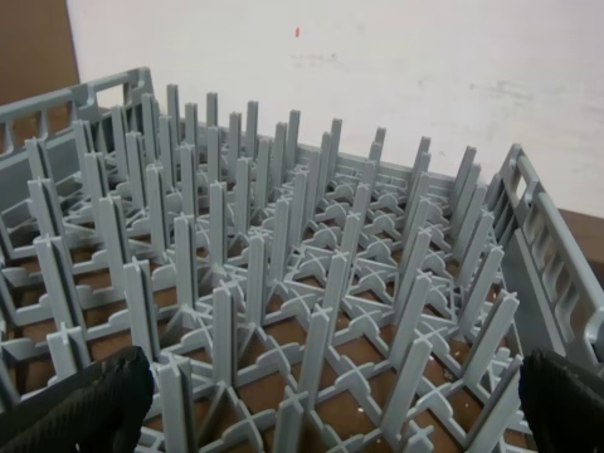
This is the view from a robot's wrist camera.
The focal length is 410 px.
From where the picture was taken, the spot at pixel <487, 330> is about 252 millimetres away.
The camera sees the spot at pixel <123, 77> at a depth of 505 millimetres.
When the spot at pixel <449, 278> and the spot at pixel <400, 350> are compared by camera distance, the farther is the spot at pixel <449, 278>.
The distance of the spot at pixel <123, 77> from the spot at pixel <487, 330> is about 483 millimetres.
The spot at pixel <224, 101> appears at a camera distance of 622 millimetres.
In camera coordinates, the spot at pixel <122, 126> has a depth of 491 millimetres.
In camera coordinates, the spot at pixel <398, 144> has a depth of 580 millimetres.
